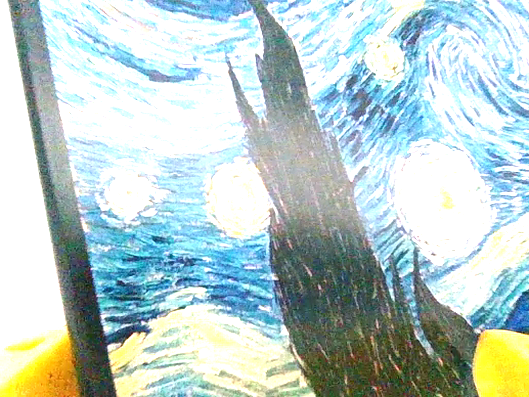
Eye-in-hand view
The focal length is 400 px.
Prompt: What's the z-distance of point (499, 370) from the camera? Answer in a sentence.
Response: That's 8.2 centimetres.

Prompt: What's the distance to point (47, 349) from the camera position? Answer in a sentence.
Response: It's 7.9 centimetres away.

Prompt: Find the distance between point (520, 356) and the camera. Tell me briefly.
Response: 7.6 centimetres.

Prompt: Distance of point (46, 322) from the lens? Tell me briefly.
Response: Depth: 14.0 centimetres.

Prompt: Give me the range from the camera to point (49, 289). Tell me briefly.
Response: Close to 14.2 centimetres.

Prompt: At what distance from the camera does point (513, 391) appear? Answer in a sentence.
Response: The camera is 7.8 centimetres from point (513, 391).

